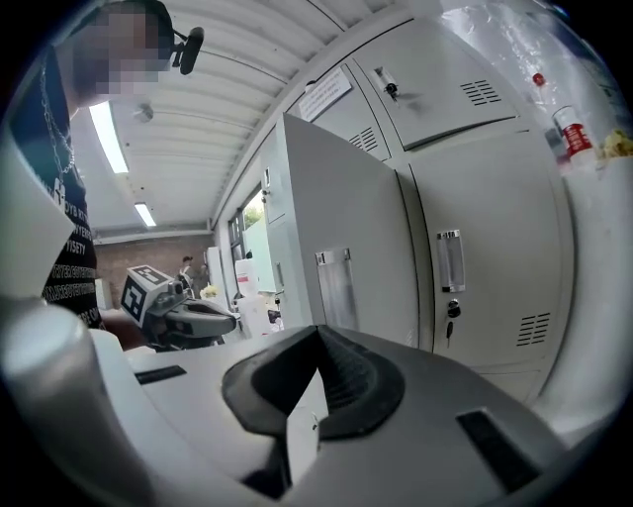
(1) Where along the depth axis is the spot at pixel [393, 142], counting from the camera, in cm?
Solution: 26.1
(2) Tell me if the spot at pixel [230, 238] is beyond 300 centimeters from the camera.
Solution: yes
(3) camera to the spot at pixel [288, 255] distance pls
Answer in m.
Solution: 0.576
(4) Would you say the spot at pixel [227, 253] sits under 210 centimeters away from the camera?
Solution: no
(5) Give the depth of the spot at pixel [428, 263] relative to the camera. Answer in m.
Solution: 0.248
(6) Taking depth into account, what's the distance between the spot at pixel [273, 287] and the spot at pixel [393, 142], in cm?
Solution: 243.3
